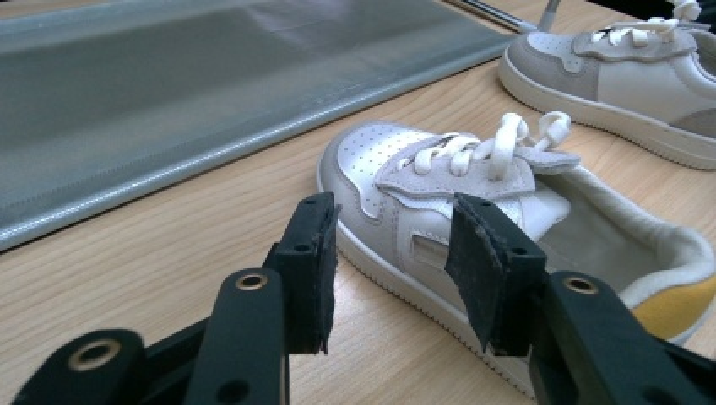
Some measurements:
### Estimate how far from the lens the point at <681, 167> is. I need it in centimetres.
Roughly 23.2 cm.

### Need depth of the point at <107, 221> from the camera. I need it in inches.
I'd estimate 7.2 in.

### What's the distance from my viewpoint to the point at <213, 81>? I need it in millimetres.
The point at <213, 81> sits about 268 mm away.

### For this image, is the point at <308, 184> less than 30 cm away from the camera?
yes

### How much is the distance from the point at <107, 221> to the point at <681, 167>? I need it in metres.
I'd say 0.337 m.

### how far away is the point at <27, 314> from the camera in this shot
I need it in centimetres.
Roughly 15.0 cm from the viewpoint.

